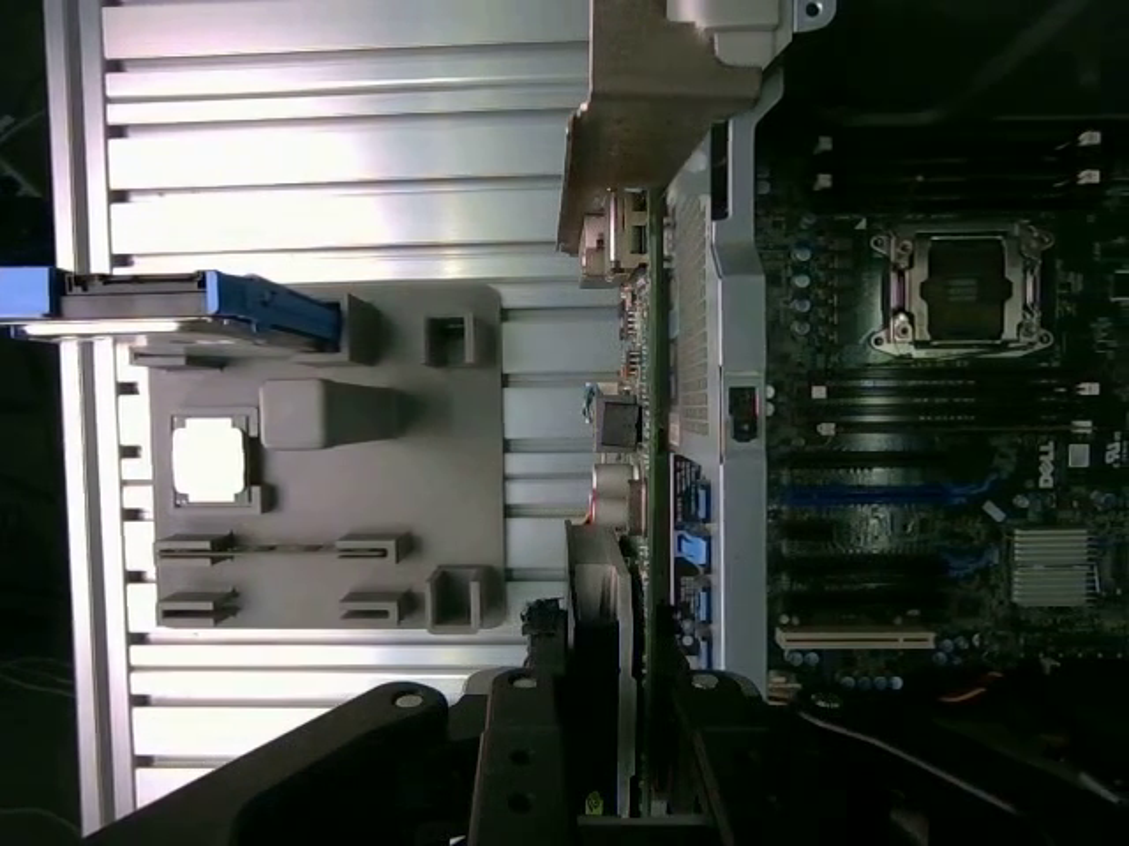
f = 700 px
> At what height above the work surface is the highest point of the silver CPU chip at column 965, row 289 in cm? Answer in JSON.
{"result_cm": 1.8}
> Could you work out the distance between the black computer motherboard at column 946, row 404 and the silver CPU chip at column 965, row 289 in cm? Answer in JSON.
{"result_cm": 6.5}
